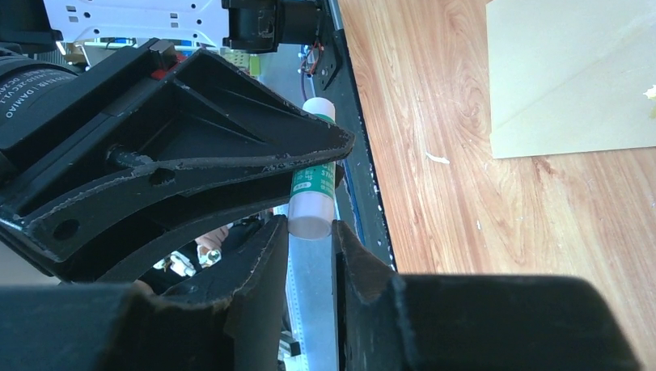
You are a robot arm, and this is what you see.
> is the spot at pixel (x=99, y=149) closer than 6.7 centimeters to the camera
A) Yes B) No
B
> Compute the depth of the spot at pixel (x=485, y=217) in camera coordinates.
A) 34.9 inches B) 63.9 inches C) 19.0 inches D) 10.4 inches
D
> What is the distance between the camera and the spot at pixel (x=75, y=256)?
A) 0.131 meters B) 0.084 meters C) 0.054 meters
A
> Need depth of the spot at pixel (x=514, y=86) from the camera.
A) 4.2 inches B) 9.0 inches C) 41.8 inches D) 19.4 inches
B
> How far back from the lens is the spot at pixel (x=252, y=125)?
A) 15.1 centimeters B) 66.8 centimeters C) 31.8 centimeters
A
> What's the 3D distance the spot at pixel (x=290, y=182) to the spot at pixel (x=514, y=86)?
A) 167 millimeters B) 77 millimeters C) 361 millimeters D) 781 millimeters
A
